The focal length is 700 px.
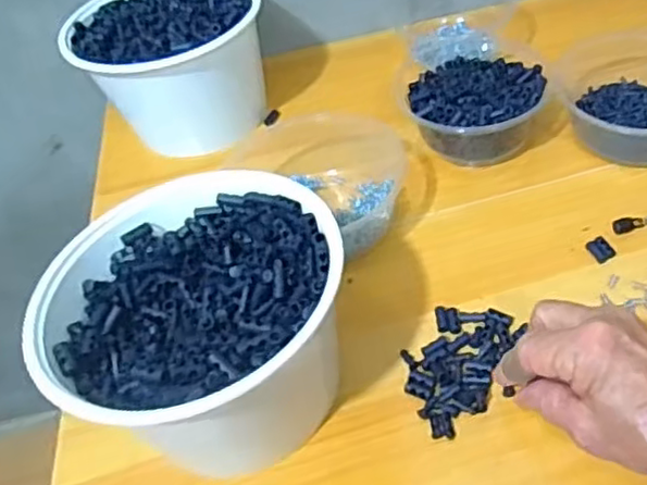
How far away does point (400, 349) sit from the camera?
0.478 meters

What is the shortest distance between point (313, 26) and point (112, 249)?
15.92 inches

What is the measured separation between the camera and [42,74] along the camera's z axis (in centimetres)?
77.1

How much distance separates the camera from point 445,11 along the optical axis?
2.465ft

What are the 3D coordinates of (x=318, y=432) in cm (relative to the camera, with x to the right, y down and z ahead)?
(0.0, 11.7, 45.9)

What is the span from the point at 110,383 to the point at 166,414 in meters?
0.054

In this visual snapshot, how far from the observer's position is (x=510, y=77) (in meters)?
0.576

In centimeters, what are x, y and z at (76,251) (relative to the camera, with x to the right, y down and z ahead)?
(-14.0, 0.3, 45.3)

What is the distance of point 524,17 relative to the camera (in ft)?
2.378

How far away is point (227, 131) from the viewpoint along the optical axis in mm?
679

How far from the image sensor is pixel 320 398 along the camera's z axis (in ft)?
1.505

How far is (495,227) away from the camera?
21.21 inches

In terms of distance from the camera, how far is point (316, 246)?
417 mm

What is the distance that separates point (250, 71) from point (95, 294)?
11.34 inches

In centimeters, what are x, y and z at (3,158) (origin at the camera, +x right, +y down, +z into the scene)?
(-33.5, -9.6, 83.8)

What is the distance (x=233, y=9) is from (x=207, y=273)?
0.280m
